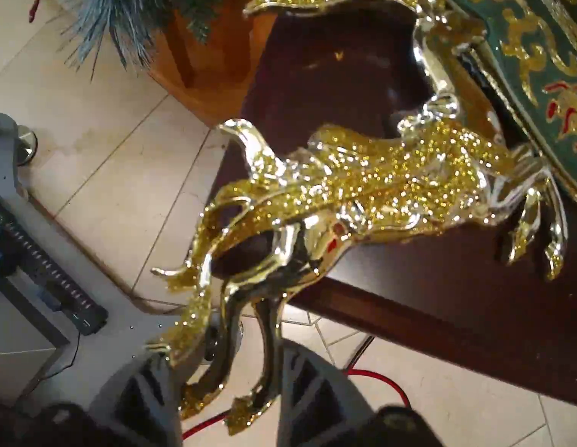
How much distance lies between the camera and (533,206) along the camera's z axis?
4.70 inches

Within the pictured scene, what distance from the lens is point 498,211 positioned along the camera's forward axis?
0.112 meters

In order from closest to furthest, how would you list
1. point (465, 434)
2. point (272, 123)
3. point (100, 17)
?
point (272, 123), point (100, 17), point (465, 434)

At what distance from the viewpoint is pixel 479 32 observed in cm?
12.2

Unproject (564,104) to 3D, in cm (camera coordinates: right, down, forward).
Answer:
(9.7, -4.2, 12.6)

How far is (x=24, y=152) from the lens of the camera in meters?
0.776

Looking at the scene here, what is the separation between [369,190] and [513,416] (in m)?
0.964

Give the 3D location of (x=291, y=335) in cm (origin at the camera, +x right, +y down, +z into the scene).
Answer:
(1.2, 23.6, 78.5)

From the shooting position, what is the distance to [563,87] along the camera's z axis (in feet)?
0.417

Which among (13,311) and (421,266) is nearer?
(421,266)

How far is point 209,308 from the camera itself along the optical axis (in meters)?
0.101

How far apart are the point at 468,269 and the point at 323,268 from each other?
56 mm

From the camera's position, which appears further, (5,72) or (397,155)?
(5,72)

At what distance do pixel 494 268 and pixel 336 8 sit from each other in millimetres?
100

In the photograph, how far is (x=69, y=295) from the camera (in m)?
0.635

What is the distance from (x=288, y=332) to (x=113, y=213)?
18.57 inches

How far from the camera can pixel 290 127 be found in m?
0.124

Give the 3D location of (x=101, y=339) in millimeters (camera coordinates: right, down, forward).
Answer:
(-357, 224, 657)

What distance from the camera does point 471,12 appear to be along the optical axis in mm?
125

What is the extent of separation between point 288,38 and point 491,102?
0.234 feet

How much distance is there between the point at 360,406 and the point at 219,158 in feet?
2.552

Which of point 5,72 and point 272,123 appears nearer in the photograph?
point 272,123

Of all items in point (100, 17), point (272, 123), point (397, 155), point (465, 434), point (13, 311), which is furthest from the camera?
point (465, 434)
